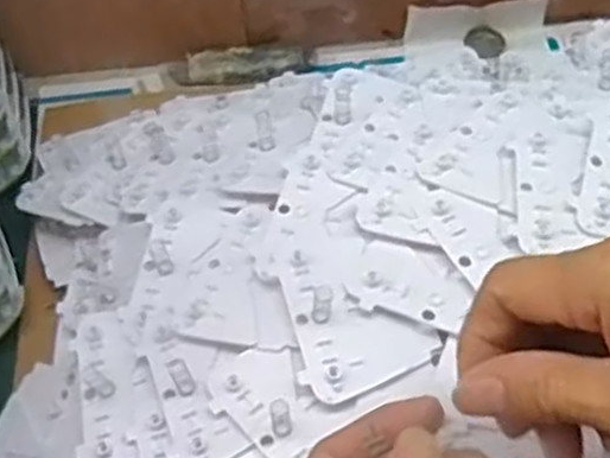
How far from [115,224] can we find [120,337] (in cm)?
8.8

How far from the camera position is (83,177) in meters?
0.542

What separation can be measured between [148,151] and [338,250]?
15.8cm

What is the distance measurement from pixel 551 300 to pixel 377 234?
0.147m

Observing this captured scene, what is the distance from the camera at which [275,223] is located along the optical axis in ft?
1.518

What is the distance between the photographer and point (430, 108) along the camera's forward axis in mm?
498

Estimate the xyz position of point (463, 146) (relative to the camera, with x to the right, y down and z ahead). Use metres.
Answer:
(0.082, -0.043, 0.472)

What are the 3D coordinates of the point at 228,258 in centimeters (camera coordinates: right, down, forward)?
(-4.0, 1.5, 46.0)

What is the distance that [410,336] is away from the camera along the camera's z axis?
424mm

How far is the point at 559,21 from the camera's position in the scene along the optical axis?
0.642m

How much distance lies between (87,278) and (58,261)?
3.4 cm

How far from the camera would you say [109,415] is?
434 millimetres

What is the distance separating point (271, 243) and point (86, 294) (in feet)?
0.414

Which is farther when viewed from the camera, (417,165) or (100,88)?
(100,88)

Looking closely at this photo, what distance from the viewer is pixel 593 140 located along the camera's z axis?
0.456 m

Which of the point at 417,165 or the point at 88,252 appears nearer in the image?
the point at 417,165

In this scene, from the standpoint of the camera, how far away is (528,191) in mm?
446

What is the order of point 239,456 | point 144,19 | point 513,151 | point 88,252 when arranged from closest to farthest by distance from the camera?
point 239,456
point 513,151
point 88,252
point 144,19

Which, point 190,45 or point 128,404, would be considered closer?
point 128,404

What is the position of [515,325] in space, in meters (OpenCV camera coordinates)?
(0.074, 0.034, 0.321)

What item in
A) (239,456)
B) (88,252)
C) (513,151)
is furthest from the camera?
(88,252)

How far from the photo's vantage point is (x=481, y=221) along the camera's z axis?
1.451 feet

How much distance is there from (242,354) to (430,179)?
0.427 feet
